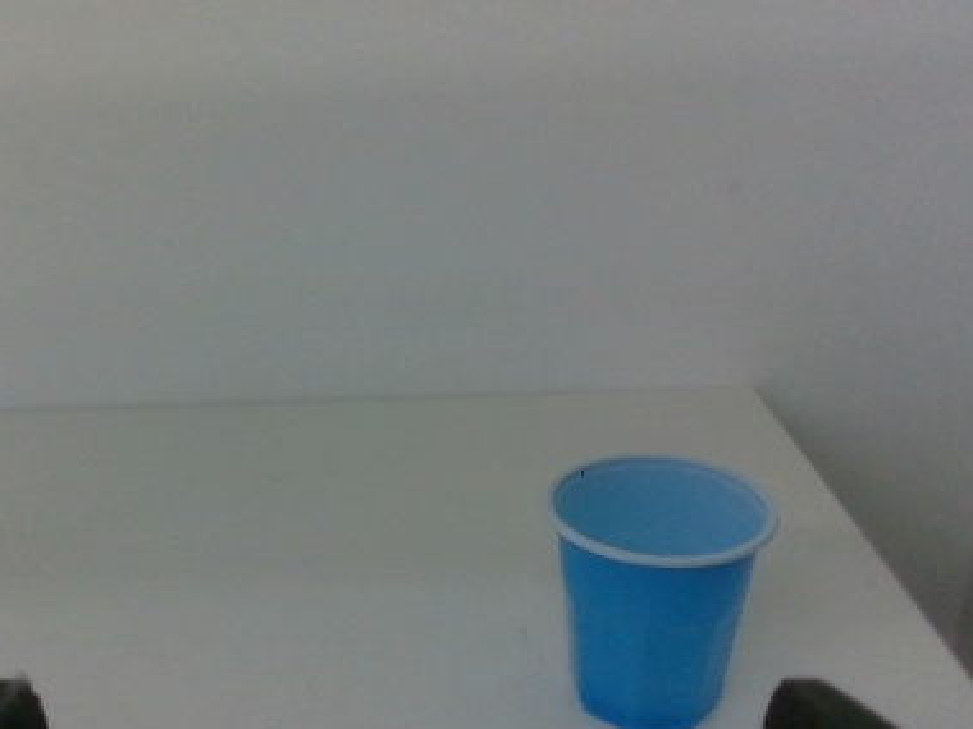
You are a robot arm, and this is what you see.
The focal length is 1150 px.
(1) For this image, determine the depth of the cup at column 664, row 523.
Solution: Approximately 15.6 inches.
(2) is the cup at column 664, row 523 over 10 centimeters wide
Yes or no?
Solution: no
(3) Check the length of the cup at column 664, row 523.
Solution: Looks like 3.6 inches.
